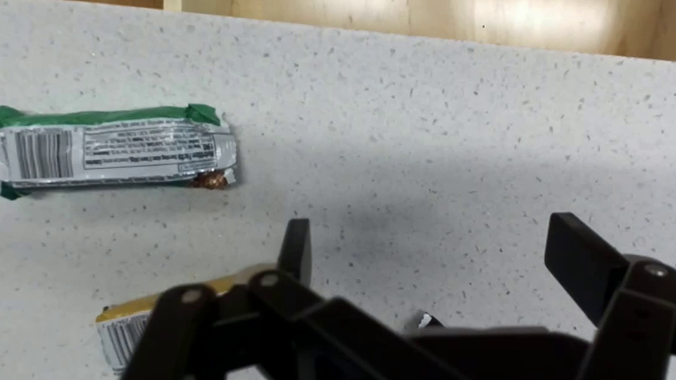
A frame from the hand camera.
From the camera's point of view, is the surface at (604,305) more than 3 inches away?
yes

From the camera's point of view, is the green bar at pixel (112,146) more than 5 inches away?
yes

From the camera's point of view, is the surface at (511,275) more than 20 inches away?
no

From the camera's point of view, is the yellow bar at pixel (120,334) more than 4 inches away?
yes

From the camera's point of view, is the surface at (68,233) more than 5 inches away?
yes

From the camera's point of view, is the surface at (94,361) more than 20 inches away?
no

